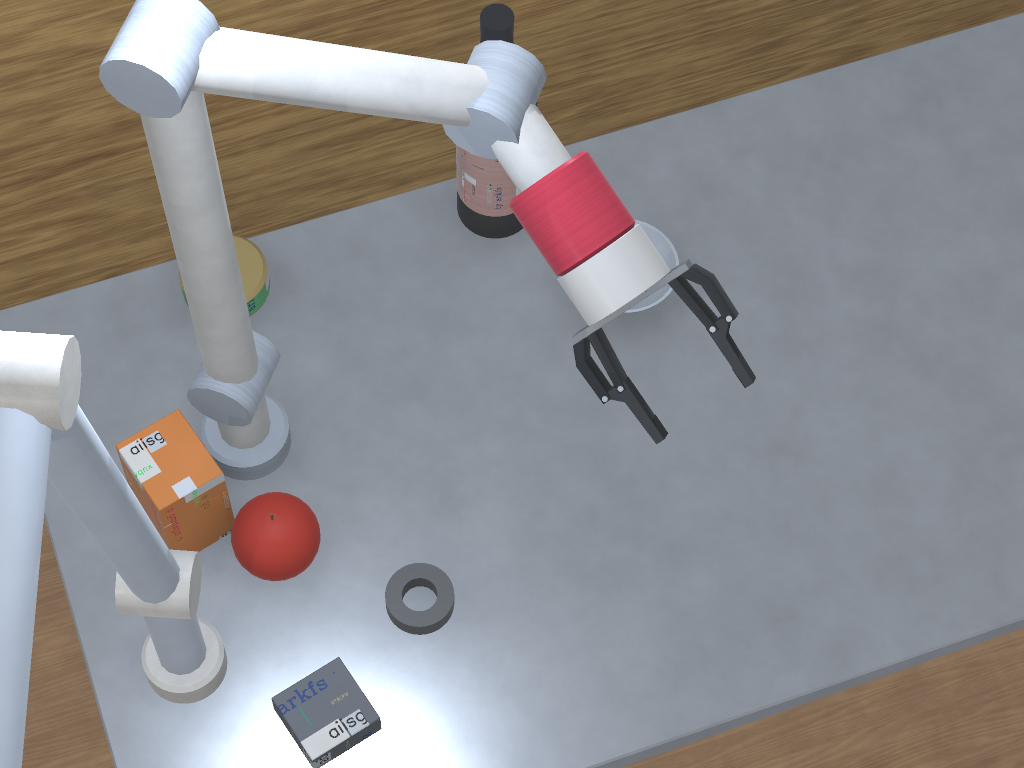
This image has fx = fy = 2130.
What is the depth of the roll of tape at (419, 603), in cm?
195.0
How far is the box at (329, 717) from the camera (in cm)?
187.3
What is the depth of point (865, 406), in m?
2.022
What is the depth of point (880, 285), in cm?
208.6
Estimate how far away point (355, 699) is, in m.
1.844
